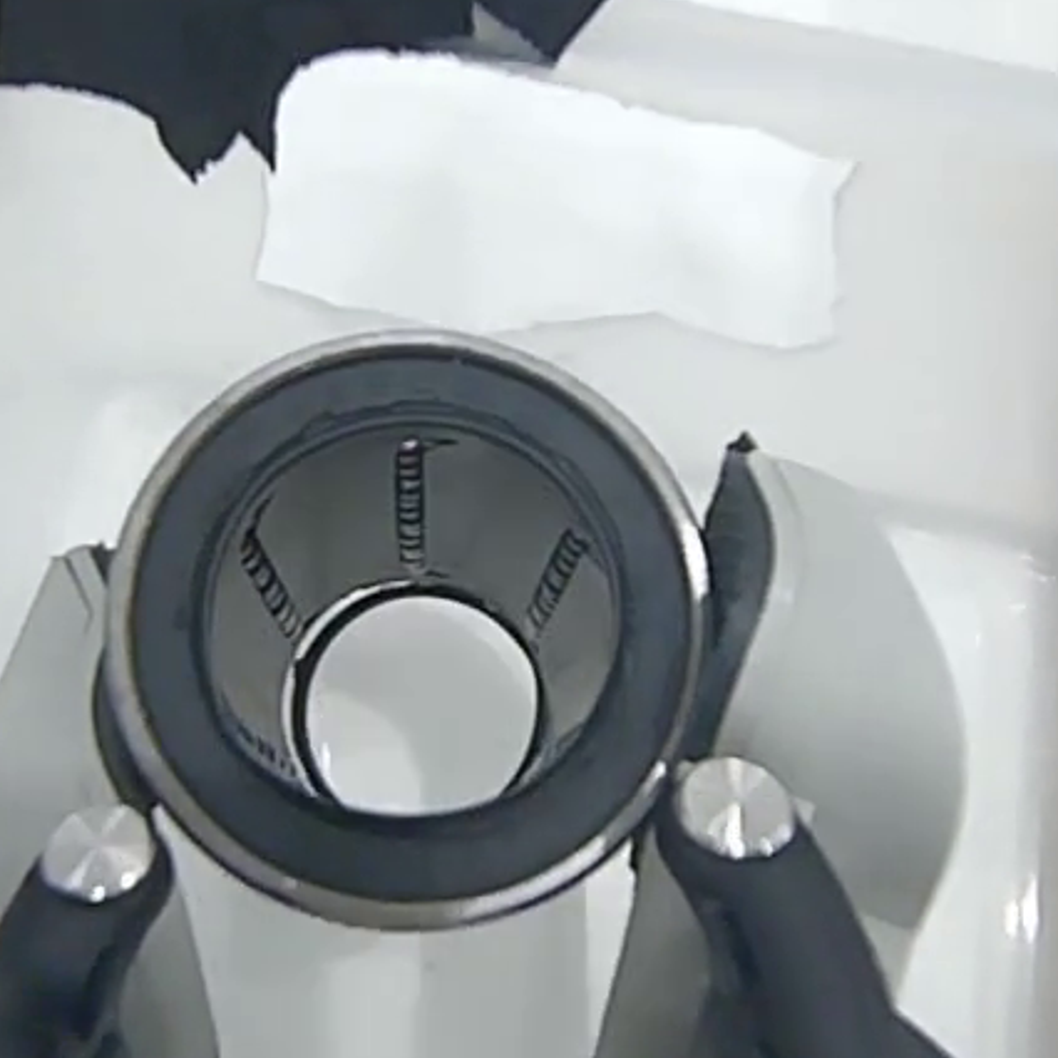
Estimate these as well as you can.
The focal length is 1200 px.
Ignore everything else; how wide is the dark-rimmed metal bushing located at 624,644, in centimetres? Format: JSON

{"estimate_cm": 5.1}

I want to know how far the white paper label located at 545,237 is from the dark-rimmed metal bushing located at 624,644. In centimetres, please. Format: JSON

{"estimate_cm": 7.1}

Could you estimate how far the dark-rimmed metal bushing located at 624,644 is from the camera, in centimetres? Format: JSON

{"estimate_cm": 10.5}

